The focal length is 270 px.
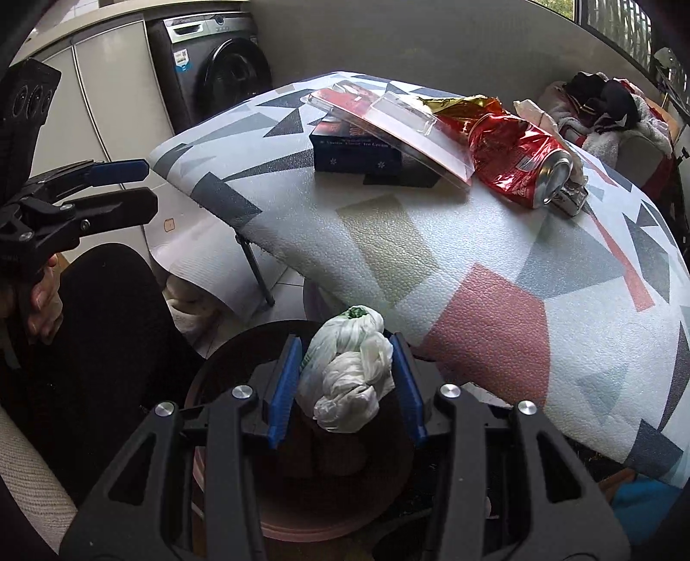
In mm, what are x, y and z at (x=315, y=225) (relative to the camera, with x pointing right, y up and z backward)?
(-21, 36, -186)

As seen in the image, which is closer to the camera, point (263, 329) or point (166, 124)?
point (263, 329)

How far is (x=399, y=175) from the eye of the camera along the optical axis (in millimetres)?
223

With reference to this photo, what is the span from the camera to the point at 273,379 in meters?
0.086

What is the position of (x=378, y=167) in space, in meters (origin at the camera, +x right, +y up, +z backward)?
(0.029, 0.096, -0.219)

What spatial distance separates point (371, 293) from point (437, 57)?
4.070ft

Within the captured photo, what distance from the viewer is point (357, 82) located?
1.697ft

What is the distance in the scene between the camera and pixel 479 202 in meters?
0.198

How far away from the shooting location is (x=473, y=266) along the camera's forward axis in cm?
15.6

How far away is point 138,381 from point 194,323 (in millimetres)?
501

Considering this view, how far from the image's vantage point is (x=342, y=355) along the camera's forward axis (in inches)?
4.33

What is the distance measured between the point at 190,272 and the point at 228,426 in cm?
70.7

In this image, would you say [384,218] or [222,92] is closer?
[384,218]

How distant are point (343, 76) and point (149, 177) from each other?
2.050 feet

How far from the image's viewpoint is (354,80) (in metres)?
0.530

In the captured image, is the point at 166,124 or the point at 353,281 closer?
the point at 353,281

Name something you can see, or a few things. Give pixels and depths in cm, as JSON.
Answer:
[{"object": "round brown trash bin", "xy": [224, 380], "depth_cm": 29.5}, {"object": "crumpled white plastic bag", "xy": [349, 380], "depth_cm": 9.8}]

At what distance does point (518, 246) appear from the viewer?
0.166 meters
